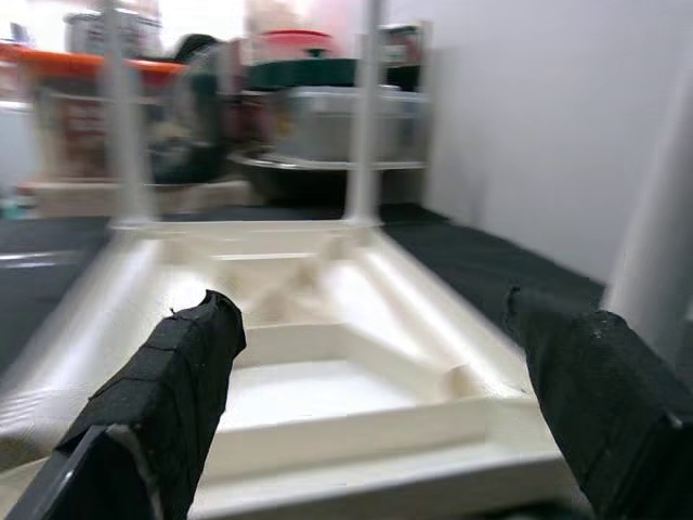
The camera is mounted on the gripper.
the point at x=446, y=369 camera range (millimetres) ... 318
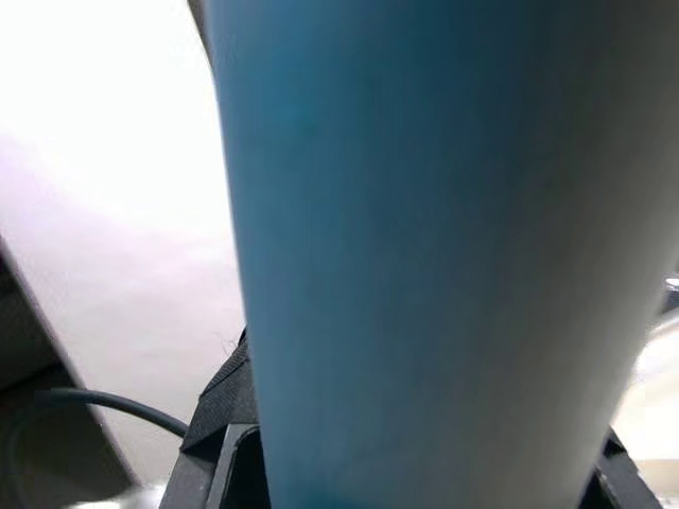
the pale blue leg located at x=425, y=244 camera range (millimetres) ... 46
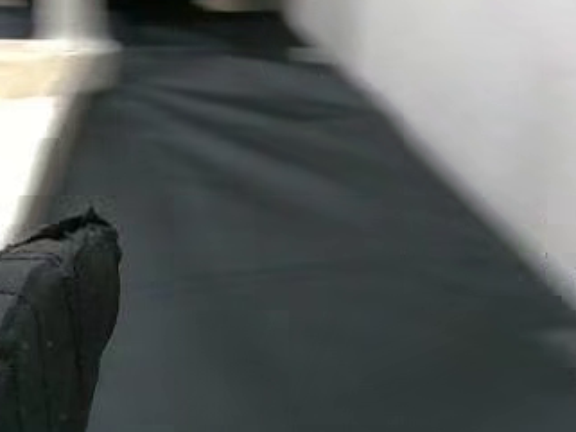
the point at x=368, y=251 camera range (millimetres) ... 433
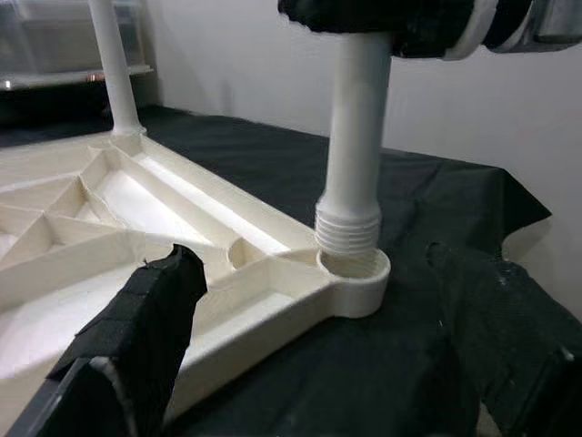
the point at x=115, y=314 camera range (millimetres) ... 68
